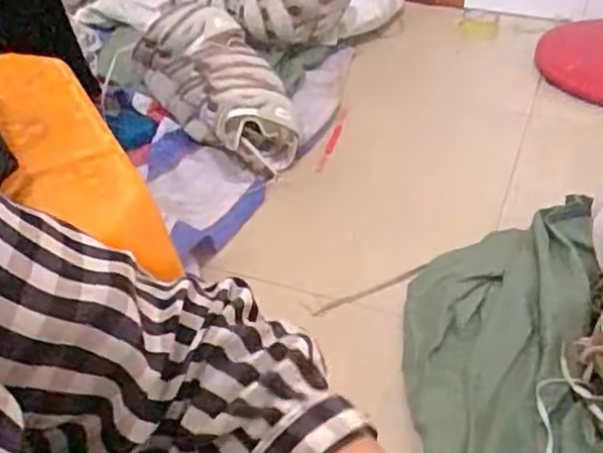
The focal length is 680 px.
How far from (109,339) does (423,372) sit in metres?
0.698

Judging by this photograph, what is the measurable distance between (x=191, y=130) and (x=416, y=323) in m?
0.755

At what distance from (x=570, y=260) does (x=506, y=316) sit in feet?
0.472

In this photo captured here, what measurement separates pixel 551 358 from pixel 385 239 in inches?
21.53

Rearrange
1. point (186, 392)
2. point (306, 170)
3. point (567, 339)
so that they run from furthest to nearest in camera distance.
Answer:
point (306, 170)
point (567, 339)
point (186, 392)

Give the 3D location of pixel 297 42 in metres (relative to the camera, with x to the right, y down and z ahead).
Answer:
(-0.009, -0.503, 1.856)

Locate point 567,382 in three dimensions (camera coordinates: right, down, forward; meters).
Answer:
(0.342, 0.201, 0.856)

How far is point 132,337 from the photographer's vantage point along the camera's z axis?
0.848 feet

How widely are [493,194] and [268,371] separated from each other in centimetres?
129.5

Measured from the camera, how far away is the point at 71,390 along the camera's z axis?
25.5cm

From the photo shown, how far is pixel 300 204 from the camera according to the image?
138.7 cm

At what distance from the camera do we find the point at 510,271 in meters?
1.041

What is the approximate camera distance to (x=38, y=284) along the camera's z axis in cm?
23.8

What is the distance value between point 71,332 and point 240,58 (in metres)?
1.308

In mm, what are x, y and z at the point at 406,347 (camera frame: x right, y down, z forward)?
(146, 167, 930)

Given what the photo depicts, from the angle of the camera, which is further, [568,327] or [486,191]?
[486,191]

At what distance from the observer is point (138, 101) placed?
1628mm

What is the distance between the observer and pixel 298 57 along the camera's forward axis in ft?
6.328

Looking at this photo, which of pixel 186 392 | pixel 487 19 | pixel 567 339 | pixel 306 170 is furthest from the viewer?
pixel 487 19

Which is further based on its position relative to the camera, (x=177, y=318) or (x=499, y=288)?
(x=499, y=288)

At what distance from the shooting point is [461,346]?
3.045 ft

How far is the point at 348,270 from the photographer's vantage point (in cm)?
140.1

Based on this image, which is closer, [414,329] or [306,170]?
[414,329]
